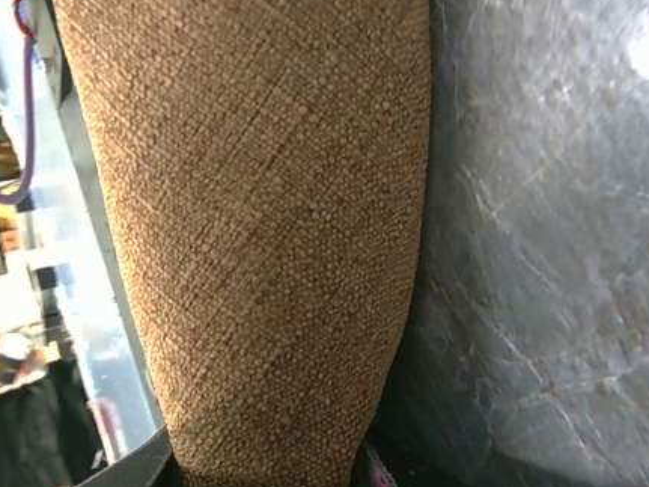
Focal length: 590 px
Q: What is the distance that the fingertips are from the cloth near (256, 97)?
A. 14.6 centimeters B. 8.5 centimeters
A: B
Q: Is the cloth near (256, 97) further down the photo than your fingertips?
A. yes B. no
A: B
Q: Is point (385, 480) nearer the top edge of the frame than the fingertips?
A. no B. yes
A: A
